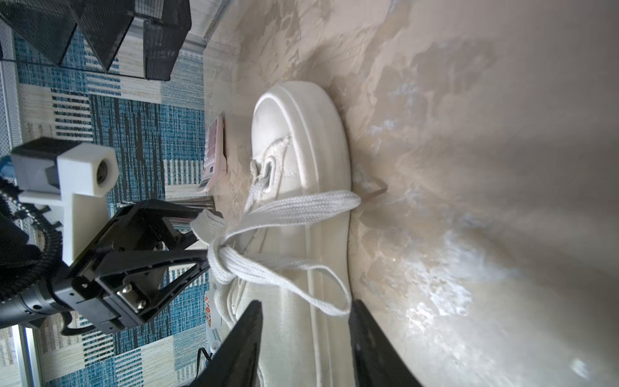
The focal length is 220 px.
- Compared with the point at (x=362, y=252), is the point at (x=491, y=52) farther from the camera? Answer yes or no.
- No.
- Work out which of the point at (x=266, y=344) and the point at (x=186, y=168) is closer to the camera.
- The point at (x=266, y=344).
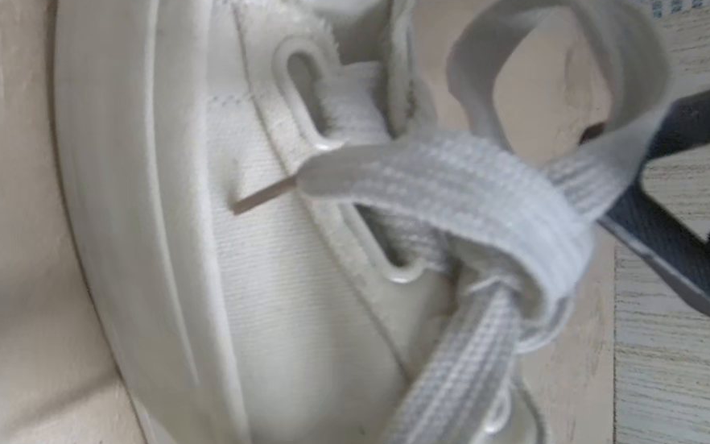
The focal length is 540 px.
- Compared with the point at (x=184, y=127), is the point at (x=681, y=389) farther from the camera? Answer yes or no.
- Yes.
